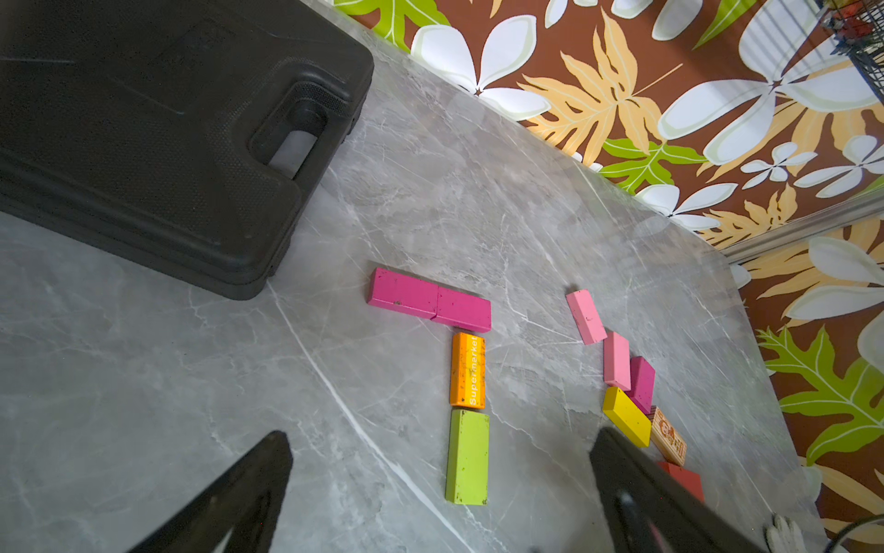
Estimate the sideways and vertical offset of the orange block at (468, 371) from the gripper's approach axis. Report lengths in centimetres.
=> The in-plane displacement from the gripper axis to the orange block at (468, 371) amounts to 2.5 centimetres to the right and 10.7 centimetres down.
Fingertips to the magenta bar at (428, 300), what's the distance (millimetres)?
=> Around 185 millimetres, I'd say.
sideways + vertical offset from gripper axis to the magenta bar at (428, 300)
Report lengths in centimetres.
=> To line the gripper up with the magenta bar at (428, 300) in its own frame, it should move 1.0 centimetres to the left and 5.8 centimetres down.
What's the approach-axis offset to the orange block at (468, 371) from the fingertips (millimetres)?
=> Around 144 millimetres forward.
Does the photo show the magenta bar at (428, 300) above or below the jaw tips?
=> In the photo, the magenta bar at (428, 300) is above the jaw tips.
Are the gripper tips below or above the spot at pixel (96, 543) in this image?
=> The gripper tips appear above the spot at pixel (96, 543) in the image.
